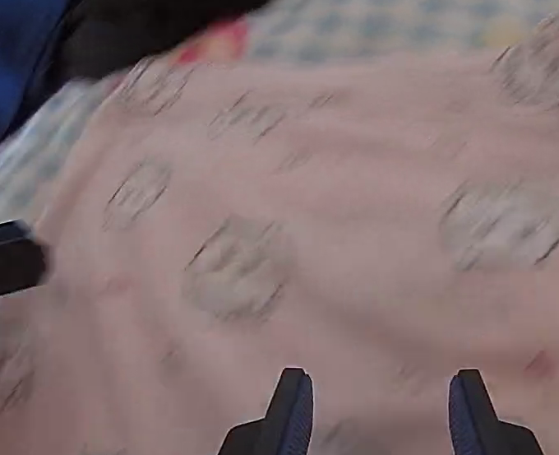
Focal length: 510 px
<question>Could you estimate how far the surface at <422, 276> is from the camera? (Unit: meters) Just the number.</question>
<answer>0.169</answer>
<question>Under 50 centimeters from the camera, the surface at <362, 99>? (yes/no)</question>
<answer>Yes.</answer>
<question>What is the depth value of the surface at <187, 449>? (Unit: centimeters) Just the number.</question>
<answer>15.8</answer>
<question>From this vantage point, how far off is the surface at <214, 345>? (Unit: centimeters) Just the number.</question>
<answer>17.8</answer>
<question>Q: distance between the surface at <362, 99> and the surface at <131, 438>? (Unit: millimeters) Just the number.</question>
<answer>181</answer>
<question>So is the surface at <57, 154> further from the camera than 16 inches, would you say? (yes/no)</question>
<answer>No.</answer>
